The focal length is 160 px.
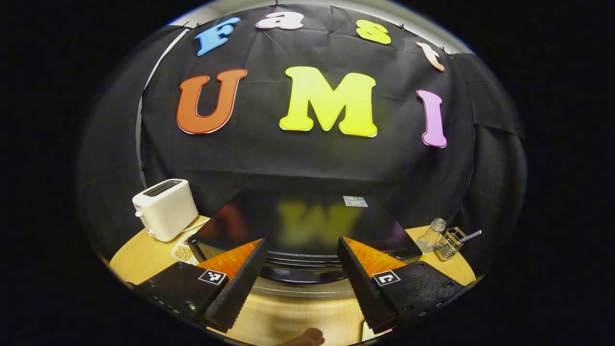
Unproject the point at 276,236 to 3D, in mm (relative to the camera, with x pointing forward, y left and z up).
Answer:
(175, 36, -85)

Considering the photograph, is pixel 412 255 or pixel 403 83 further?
pixel 403 83

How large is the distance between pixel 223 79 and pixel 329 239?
2.077ft

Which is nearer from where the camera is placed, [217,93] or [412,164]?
[217,93]

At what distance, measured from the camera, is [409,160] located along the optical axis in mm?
470

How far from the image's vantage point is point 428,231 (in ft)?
0.760

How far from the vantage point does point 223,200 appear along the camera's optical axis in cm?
49.4

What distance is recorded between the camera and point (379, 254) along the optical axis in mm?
97

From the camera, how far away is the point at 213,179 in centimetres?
47.1

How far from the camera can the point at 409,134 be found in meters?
0.455

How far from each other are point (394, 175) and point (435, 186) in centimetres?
26.3

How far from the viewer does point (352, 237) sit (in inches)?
6.94

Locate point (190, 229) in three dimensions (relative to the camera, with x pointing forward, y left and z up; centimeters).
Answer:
(34.9, 35.8, -19.2)

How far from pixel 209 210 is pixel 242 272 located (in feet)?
1.789

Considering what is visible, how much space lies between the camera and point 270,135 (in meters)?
0.452

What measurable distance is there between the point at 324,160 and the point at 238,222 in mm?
343

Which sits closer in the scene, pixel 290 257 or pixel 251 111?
pixel 290 257
